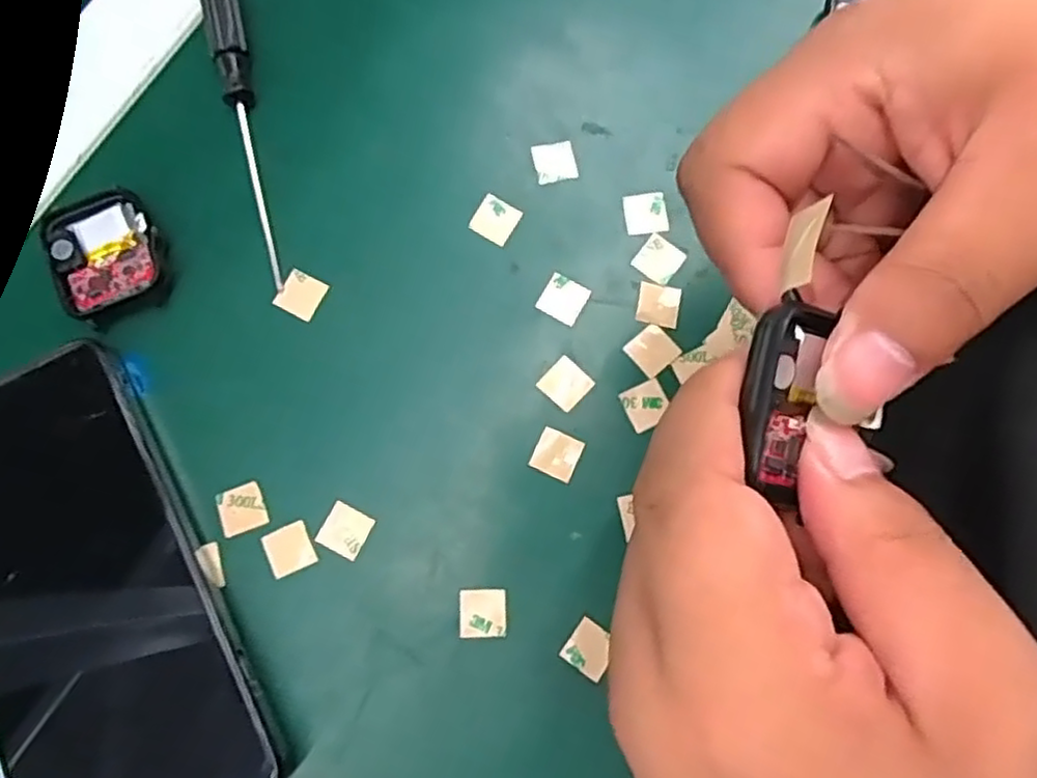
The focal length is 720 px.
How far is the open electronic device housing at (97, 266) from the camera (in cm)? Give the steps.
Edges: (85, 198), (129, 313)
Physical size ~ 4.4 cm
Apparent size = sqrt((129 - 85)**2 + (313 - 198)**2) = 123 px
Depth = focal length * physical size / apparent size = 720 * 4.4 / 123 = 25.8 cm
